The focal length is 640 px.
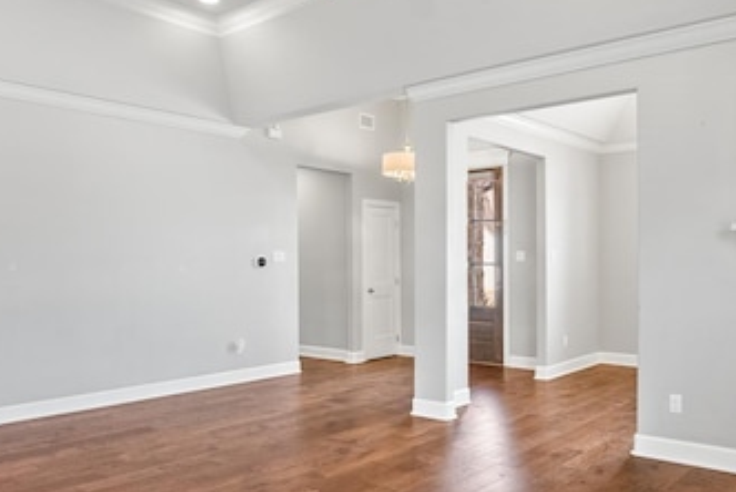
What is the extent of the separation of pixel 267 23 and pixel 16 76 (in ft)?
6.87

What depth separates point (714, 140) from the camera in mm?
3834

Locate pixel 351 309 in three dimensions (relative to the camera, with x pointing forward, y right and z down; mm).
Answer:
(8375, -209, 844)

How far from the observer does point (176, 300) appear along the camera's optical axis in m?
6.47

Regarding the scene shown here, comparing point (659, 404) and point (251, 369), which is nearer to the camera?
point (659, 404)

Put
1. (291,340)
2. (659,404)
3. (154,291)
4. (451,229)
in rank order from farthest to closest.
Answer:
1. (291,340)
2. (154,291)
3. (451,229)
4. (659,404)

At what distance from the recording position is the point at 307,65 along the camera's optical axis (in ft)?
19.1

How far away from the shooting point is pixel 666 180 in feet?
13.2

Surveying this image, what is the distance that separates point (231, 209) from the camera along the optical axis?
701 cm

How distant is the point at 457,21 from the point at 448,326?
237cm

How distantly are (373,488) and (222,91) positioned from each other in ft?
15.0

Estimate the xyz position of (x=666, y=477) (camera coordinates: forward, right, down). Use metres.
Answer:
(3.66, 1.77, 1.38)

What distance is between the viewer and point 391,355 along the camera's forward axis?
29.0 ft

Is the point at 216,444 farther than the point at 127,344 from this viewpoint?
No

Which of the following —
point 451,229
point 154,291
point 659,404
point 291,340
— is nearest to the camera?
point 659,404

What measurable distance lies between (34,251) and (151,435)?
1937mm

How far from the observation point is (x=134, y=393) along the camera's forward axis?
6114mm

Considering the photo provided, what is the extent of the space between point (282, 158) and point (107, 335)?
9.22 feet

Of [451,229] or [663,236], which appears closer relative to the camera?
[663,236]

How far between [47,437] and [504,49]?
14.6 feet

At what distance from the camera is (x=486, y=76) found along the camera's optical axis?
491cm

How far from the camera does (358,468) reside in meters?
3.96

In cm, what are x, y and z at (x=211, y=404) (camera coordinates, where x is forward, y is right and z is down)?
(591, -144, 147)
